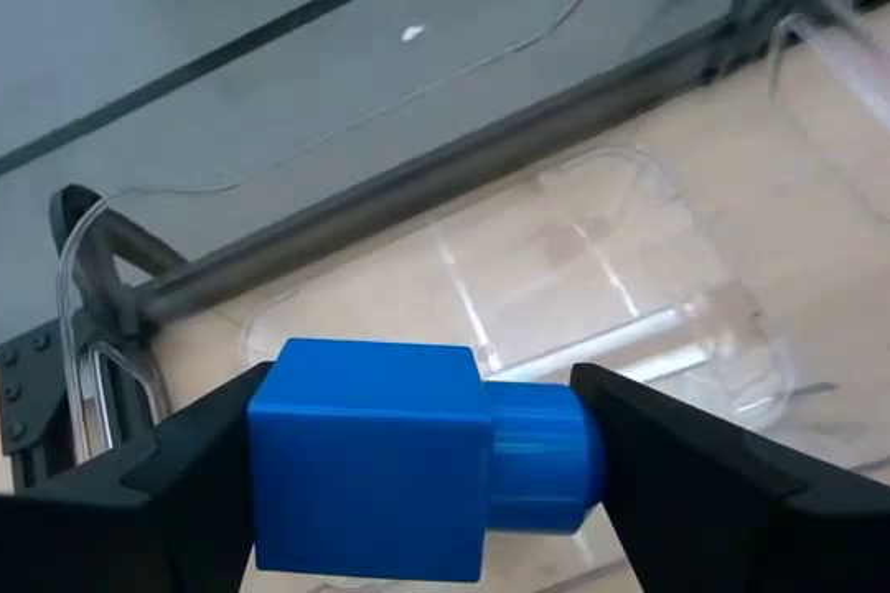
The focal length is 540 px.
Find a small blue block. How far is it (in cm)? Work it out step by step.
Position in the image: (370, 425)
Edges: (252, 453), (489, 466)
Span in pixels = √((489 - 252)² + (466 - 453)²) = 237 px
Real span ≈ 3.5 cm
Distance = focal length · real span / span in pixels = 540 · 3.5 / 237 = 8.0 cm
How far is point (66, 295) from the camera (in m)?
0.267
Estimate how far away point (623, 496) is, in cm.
8.5
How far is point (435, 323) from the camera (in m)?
0.255
